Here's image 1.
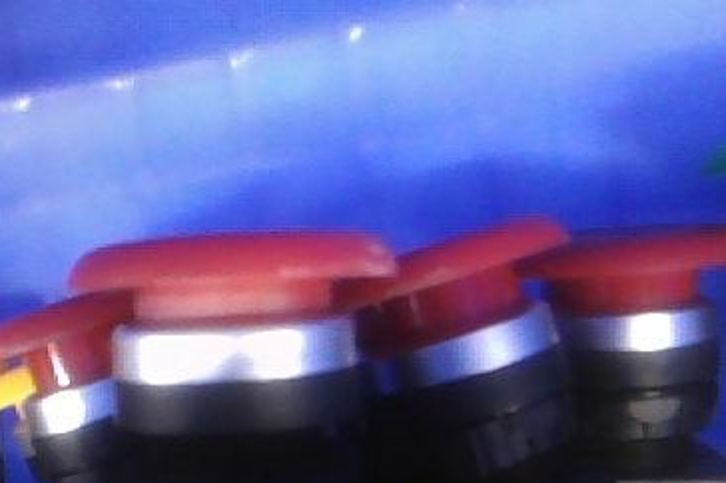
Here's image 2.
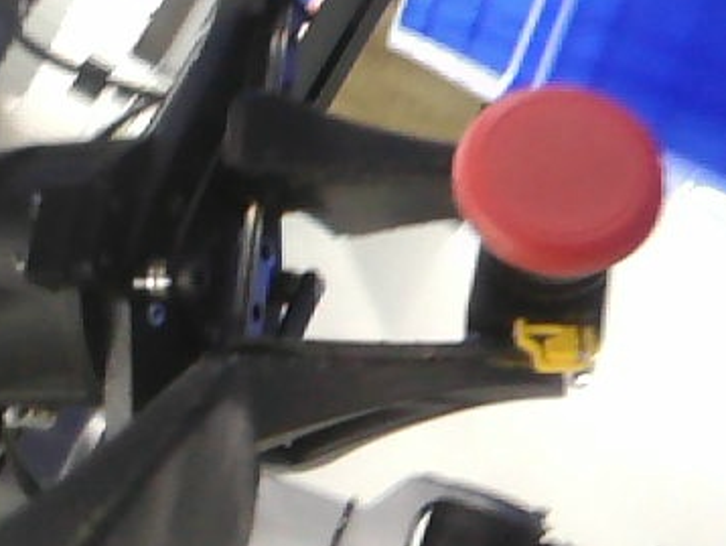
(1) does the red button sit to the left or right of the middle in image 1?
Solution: Left.
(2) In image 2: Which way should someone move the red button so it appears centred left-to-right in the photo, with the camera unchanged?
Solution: Left.
